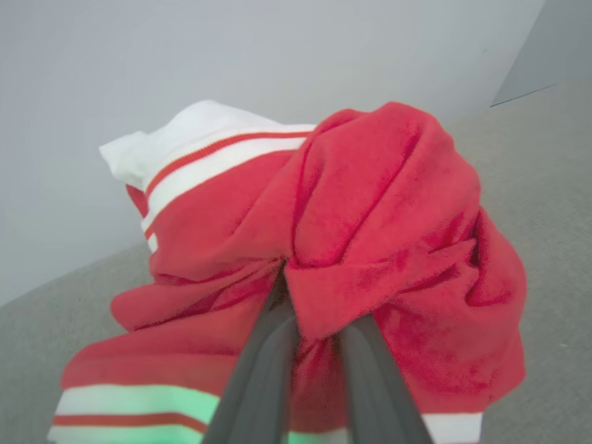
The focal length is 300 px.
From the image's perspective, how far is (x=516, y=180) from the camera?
0.921ft

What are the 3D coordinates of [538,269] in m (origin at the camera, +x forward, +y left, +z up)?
(0.224, -0.191, -0.038)

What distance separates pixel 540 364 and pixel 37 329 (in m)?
0.369

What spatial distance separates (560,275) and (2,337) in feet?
1.457

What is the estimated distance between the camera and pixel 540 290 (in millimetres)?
214

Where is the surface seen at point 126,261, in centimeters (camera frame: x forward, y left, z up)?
(28.0, 15.1, -3.5)

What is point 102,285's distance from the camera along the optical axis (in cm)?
26.6

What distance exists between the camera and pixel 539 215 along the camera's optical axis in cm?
25.3

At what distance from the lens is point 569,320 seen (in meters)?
0.199

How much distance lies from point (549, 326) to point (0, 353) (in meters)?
0.409

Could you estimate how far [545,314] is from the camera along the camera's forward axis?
0.667ft

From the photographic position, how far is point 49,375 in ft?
0.715

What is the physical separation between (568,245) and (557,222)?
0.079 feet

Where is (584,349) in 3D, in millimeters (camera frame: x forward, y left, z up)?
(188, -197, -88)

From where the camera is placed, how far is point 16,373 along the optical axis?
8.86 inches

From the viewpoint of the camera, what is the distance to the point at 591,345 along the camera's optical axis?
0.189 meters

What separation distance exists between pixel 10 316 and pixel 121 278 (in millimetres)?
95
